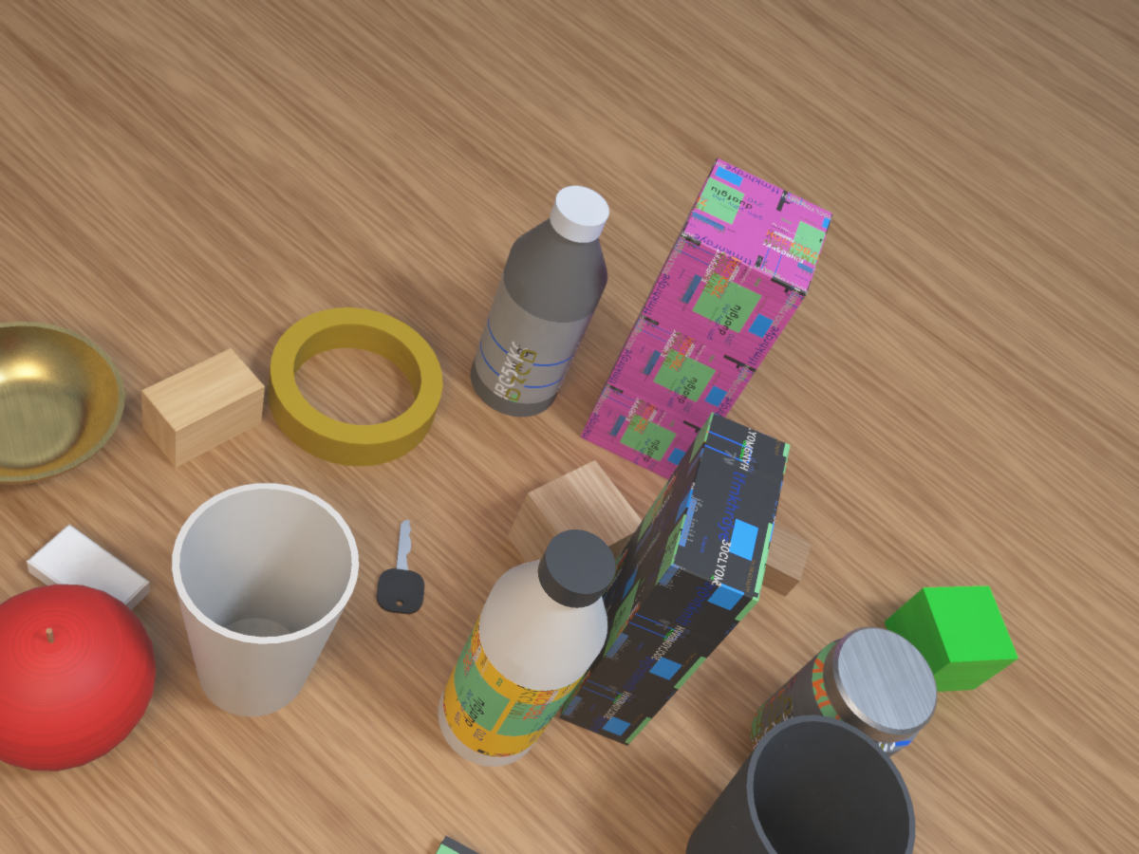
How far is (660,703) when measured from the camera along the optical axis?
564mm

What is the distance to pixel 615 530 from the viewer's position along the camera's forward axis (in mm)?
630

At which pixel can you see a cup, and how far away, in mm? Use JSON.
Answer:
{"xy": [261, 589], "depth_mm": 572}

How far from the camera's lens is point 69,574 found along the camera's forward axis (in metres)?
0.567

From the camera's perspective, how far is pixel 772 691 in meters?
0.656

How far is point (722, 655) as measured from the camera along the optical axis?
0.661m

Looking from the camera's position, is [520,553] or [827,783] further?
[520,553]

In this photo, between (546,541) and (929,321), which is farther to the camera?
(929,321)

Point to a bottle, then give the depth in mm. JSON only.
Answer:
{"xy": [528, 650], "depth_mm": 485}

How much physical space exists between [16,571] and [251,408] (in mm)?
148

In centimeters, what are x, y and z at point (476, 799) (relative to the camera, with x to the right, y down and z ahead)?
(-4.7, 18.9, 57.3)

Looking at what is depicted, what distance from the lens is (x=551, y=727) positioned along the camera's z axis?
1.988ft

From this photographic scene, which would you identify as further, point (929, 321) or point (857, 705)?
point (929, 321)

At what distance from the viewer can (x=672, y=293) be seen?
60.8cm

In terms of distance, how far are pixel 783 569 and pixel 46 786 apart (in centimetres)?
41.2

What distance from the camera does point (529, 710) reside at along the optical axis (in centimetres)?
52.3

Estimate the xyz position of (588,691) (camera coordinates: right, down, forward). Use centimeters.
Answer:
(0.9, 13.5, 57.6)

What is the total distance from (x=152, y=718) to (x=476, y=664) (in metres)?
0.168

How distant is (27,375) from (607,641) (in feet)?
1.178
